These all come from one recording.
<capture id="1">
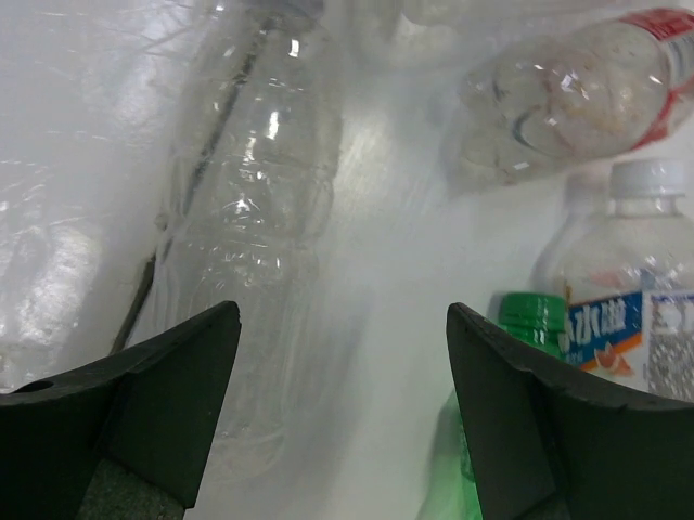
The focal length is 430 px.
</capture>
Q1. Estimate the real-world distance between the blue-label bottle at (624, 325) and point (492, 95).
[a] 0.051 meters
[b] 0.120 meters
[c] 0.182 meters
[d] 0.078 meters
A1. b

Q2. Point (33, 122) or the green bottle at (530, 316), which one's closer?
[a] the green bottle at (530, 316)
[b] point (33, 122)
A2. b

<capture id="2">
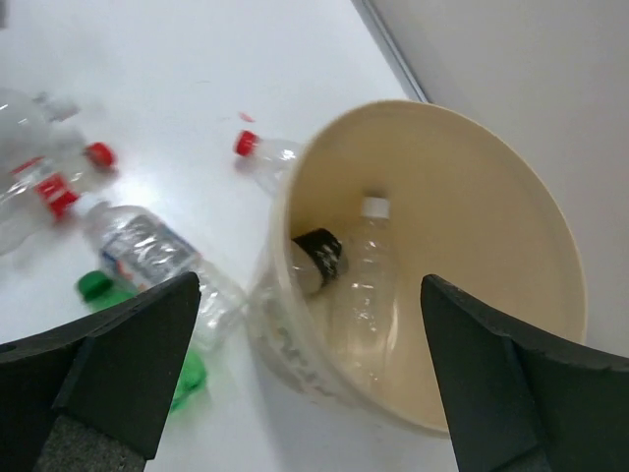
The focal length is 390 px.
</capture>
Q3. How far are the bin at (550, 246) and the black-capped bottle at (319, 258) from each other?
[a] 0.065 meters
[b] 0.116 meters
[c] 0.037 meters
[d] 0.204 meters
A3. d

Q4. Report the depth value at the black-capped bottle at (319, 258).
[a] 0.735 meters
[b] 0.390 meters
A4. b

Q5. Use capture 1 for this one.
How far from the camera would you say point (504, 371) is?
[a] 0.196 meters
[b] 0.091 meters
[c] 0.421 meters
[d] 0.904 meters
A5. b

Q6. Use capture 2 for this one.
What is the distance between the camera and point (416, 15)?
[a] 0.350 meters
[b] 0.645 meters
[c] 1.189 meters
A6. b

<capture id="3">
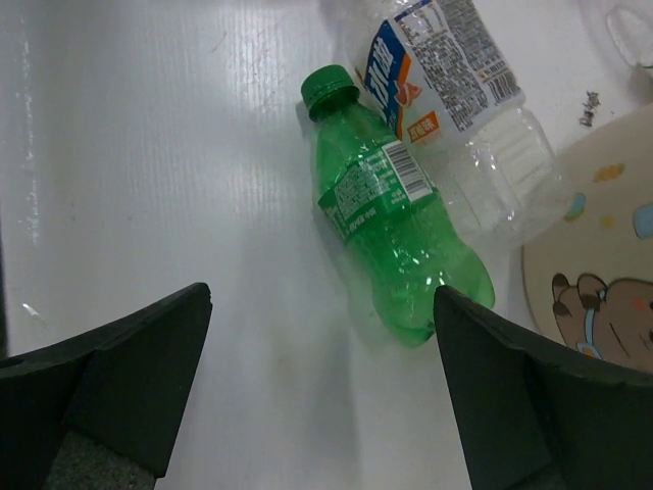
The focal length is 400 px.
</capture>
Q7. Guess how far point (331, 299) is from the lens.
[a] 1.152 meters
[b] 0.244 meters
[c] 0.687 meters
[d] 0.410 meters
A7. b

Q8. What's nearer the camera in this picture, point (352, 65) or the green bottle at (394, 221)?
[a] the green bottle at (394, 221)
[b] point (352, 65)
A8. a

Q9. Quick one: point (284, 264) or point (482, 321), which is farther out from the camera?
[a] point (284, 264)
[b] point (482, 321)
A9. a

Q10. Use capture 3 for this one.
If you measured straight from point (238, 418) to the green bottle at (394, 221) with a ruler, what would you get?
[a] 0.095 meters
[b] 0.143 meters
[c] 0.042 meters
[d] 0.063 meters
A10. b

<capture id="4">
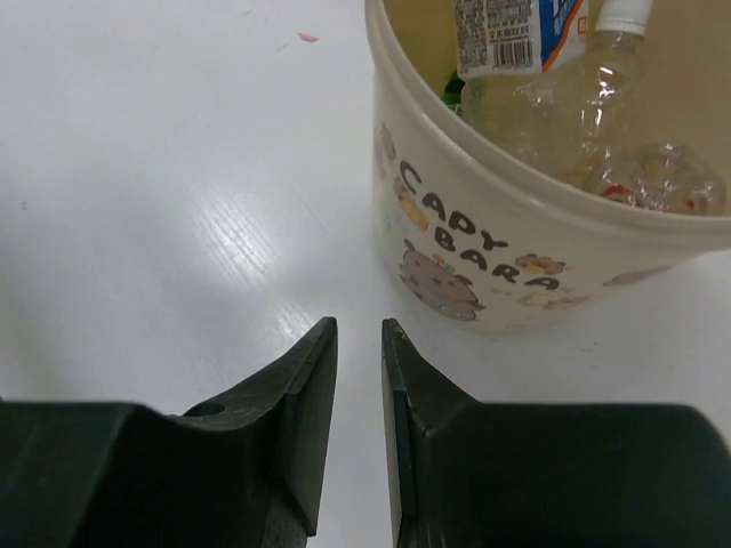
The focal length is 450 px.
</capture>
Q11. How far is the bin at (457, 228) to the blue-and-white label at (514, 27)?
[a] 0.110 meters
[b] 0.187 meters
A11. a

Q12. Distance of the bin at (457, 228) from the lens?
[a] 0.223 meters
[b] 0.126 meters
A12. a

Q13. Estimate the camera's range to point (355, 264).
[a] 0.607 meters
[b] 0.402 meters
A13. b

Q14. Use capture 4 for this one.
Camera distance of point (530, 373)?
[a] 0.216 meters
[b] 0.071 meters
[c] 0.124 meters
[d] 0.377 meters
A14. d

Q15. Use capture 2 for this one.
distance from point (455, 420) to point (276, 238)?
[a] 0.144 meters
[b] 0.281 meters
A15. a

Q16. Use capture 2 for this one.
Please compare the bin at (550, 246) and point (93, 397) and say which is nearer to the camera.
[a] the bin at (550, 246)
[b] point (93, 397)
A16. b

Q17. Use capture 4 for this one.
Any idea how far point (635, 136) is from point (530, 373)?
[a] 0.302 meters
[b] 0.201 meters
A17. b

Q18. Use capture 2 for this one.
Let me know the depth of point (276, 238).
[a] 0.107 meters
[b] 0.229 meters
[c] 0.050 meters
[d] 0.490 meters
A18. b

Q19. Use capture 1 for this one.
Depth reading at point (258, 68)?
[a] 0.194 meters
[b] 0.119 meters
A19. a

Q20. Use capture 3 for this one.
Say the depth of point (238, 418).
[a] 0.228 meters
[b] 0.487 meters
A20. a

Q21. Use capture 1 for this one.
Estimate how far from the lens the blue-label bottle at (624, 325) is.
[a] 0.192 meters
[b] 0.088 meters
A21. a

